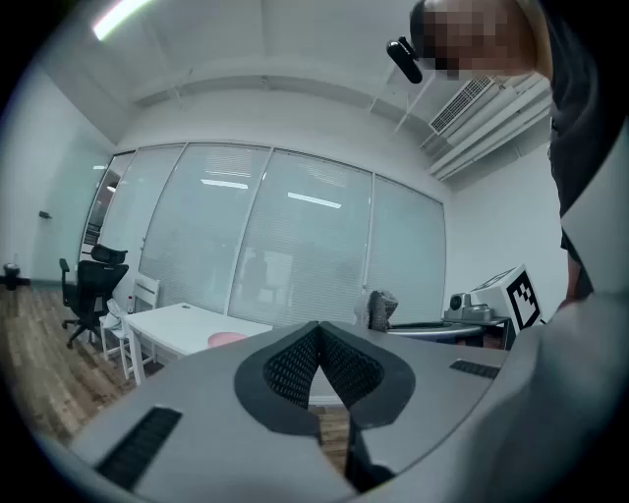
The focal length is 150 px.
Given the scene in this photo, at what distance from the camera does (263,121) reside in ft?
4.236

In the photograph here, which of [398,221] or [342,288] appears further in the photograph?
[398,221]

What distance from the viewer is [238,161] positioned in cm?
120.6

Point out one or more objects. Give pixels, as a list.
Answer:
- white chair (141, 294)
- air vent (462, 103)

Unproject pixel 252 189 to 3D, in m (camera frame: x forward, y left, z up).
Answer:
(1.192, 0.568, 0.549)

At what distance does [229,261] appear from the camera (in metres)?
1.077

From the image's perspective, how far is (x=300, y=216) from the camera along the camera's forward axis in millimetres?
1229

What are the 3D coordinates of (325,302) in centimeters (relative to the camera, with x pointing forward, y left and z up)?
(116.2, -7.3, -41.0)

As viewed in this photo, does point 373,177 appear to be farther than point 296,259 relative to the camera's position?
Yes

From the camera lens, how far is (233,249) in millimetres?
1096

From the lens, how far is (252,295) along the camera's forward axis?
1.075m

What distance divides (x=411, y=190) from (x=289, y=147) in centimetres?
142.8

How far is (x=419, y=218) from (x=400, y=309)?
101.3cm

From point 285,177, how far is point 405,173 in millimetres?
1412

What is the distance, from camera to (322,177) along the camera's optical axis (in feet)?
4.347

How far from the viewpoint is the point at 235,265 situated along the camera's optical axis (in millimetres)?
1078

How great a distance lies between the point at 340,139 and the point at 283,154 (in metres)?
0.682
